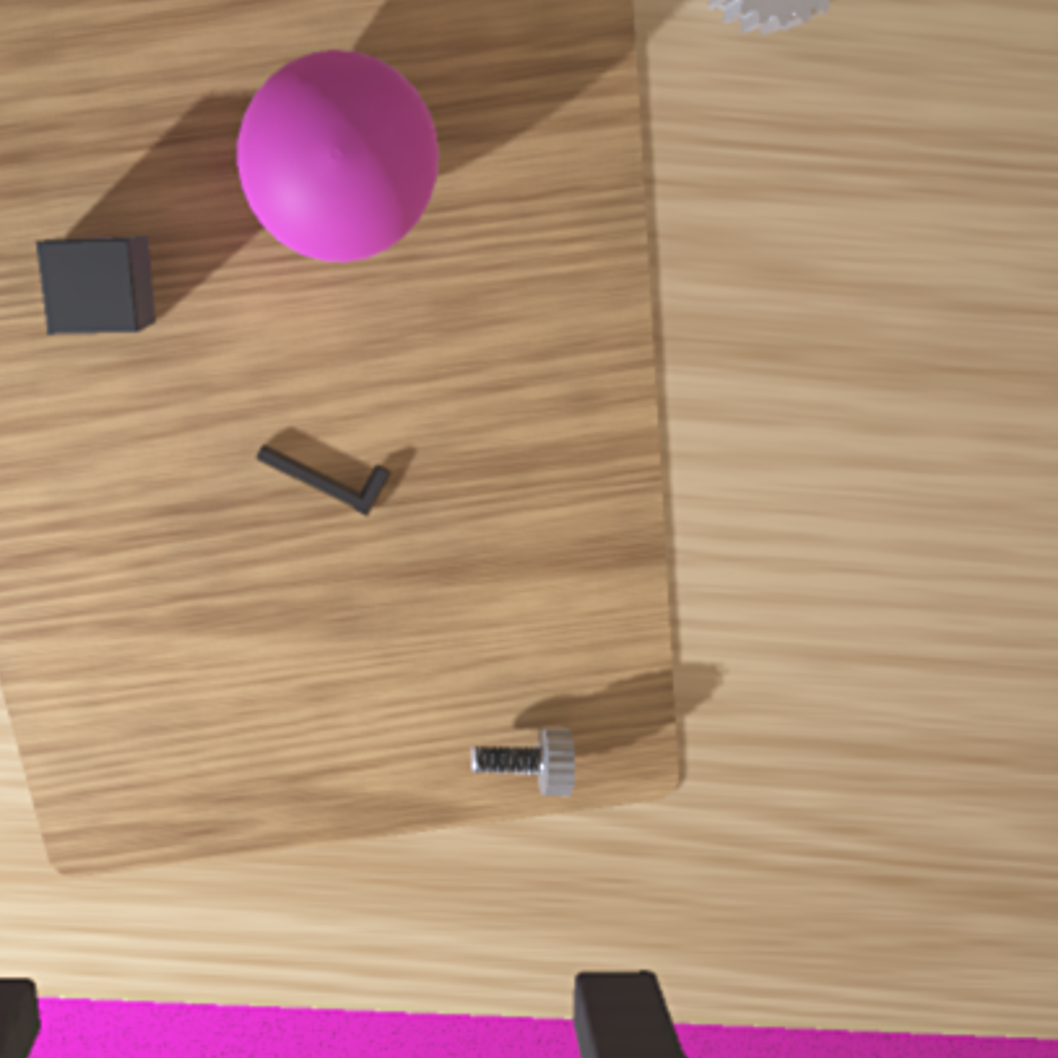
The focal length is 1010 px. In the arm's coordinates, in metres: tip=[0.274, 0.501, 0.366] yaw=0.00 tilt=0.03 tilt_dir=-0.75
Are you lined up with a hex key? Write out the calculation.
Hex key: at (326, 482)
Going straight down, the gripper lands at: (351, 419)
Gap right in the image ~ -0.010 m
Gap up in the image ~ -0.024 m
Image right, in the arm's axes = (cos(yaw), sin(yaw)) = (cos(0.00), sin(0.00)) = (1.000, 0.000)
Image up, in the arm's axes = (-sin(yaw), cos(yaw)) = (0.000, 1.000)
Move = gap right * image right + gap up * image up = -0.010 * (1.000, 0.000) + (-0.024) * (0.000, 1.000) = (-0.010, -0.024) m
Goal = tip + move = (0.274, 0.501) + (-0.010, -0.024) = (0.264, 0.477) m
Distance to move = sqrt((-0.010)**2 + (-0.024)**2) = 0.026 m
Lined up (within 0.02 m)? 0.026 >= 0.02, so no
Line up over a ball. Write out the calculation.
Ball: at (339, 154)
Going straight down, the gripper lands at: (351, 419)
Gap right in the image ~ -0.001 m
Gap up in the image ~ 0.095 m
Image right, in the arm's axes = (cos(yaw), sin(yaw)) = (cos(0.00), sin(0.00)) = (1.000, 0.000)
Image up, in the arm's axes = (-sin(yaw), cos(yaw)) = (0.000, 1.000)
Move = gap right * image right + gap up * image up = -0.001 * (1.000, 0.000) + 0.095 * (0.000, 1.000) = (-0.001, 0.095) m
Goal = tip + move = (0.274, 0.501) + (-0.001, 0.095) = (0.273, 0.596) m
Distance to move = sqrt((-0.001)**2 + 0.095**2) = 0.095 m
Lined up before moving (within 0.02 m)? 0.095 >= 0.02, so no
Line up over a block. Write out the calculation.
Block: at (97, 284)
Going straight down, the gripper lands at: (351, 419)
Gap right in the image ~ -0.086 m
Gap up in the image ~ 0.055 m
Image right, in the arm's axes = (cos(yaw), sin(yaw)) = (cos(0.00), sin(0.00)) = (1.000, 0.000)
Image up, in the arm's axes = (-sin(yaw), cos(yaw)) = (0.000, 1.000)
Move = gap right * image right + gap up * image up = -0.086 * (1.000, 0.000) + 0.055 * (0.000, 1.000) = (-0.086, 0.055) m
Goal = tip + move = (0.274, 0.501) + (-0.086, 0.055) = (0.188, 0.556) m
Distance to move = sqrt((-0.086)**2 + 0.055**2) = 0.102 m
Lined up before moving (within 0.02 m)? 0.102 >= 0.02, so no
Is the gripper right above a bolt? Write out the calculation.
Bolt: at (534, 757)
Going straight down, the gripper lands at: (351, 419)
Gap right in the image ~ 0.074 m
Gap up in the image ~ -0.141 m
Image right, in the arm's axes = (cos(yaw), sin(yaw)) = (cos(0.00), sin(0.00)) = (1.000, 0.000)
Image up, in the arm's axes = (-sin(yaw), cos(yaw)) = (0.000, 1.000)
Move = gap right * image right + gap up * image up = 0.074 * (1.000, 0.000) + (-0.141) * (0.000, 1.000) = (0.074, -0.141) m
Goal = tip + move = (0.274, 0.501) + (0.074, -0.141) = (0.348, 0.360) m
Distance to move = sqrt(0.074**2 + (-0.141)**2) = 0.159 m
Lined up (within 0.02 m)? 0.159 >= 0.02, so no
